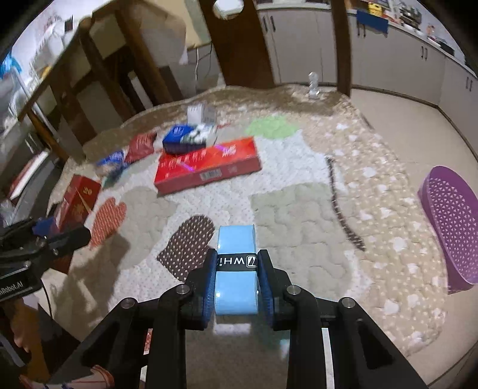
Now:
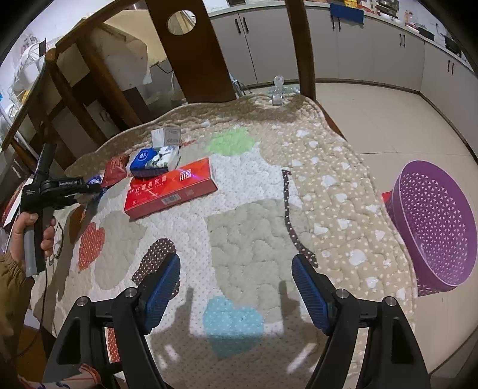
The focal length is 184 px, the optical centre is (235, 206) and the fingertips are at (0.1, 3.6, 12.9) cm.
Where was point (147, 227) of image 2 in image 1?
[179, 204]
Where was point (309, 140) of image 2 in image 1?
[349, 134]
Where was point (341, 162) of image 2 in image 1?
[379, 157]
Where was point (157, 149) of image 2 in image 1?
[193, 126]
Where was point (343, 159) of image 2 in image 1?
[381, 154]
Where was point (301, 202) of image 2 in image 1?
[347, 189]
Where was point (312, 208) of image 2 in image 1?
[357, 195]
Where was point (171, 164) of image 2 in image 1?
[210, 141]
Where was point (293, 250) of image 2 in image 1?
[342, 234]
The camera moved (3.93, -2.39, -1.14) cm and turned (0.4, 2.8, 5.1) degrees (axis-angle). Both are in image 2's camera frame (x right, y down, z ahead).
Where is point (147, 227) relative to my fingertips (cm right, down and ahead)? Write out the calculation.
Match in image 1: (179, 204)
Lens distortion: too large to triangulate
Estimated depth: about 22.9 cm
Right of the camera: about -12.0 cm
Down from the camera: about 2.9 cm
From the fingertips = (right, down, depth) - fingertips = (-12.0, 2.9, 22.9) - (0.1, 3.6, 12.9) = (-12.1, -0.7, 10.0) cm
Between the fingers? no
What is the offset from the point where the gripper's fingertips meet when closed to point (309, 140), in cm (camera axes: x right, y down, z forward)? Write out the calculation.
Match in image 1: (349, 134)
Lens distortion: too large to triangulate
Estimated depth: about 23.6 cm
Right of the camera: about 10.6 cm
Down from the camera: about -9.4 cm
From the fingertips = (right, down, depth) - fingertips = (10.6, -9.4, 23.6) - (0.1, 3.6, 12.9) = (10.5, -13.0, 10.7) cm
Between the fingers? no
